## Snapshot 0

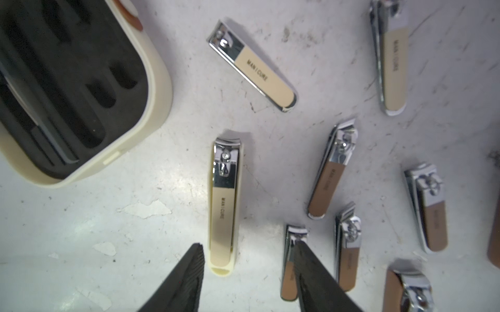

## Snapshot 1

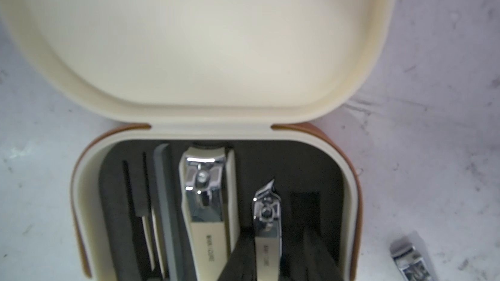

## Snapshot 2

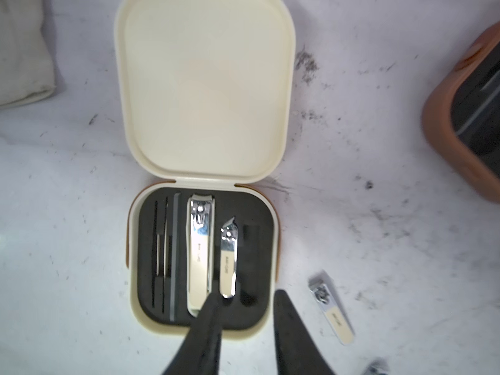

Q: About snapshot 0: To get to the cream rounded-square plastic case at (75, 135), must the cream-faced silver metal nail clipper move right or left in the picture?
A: left
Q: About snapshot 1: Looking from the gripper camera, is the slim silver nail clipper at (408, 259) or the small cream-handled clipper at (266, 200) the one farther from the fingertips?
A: slim silver nail clipper
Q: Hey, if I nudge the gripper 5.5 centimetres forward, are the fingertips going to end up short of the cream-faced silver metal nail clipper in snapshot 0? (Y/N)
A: N
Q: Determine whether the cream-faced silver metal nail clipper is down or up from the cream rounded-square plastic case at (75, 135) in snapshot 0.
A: up
